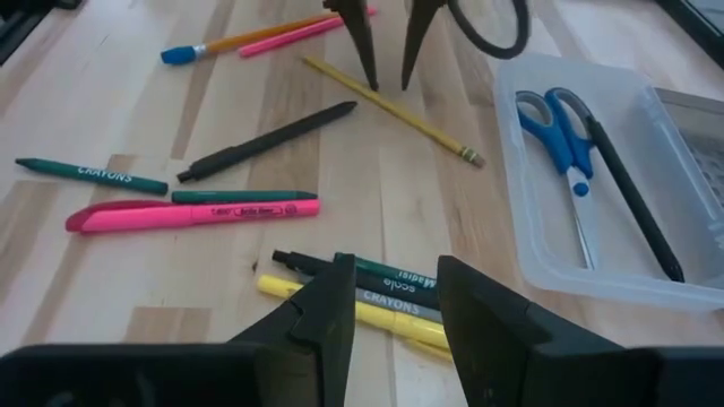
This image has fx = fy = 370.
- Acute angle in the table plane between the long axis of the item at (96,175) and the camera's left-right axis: 7 deg
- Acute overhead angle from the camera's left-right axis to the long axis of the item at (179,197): 8 deg
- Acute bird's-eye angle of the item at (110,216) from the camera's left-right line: 10 deg
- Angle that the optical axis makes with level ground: 54 deg
